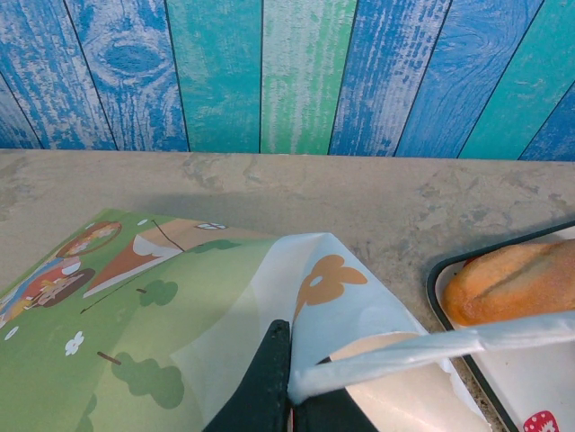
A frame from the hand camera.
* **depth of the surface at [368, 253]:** 375 millimetres
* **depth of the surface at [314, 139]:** 471 millimetres
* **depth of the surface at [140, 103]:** 419 millimetres
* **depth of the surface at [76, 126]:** 437 millimetres
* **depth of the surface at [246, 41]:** 372 millimetres
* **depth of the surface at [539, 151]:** 502 millimetres
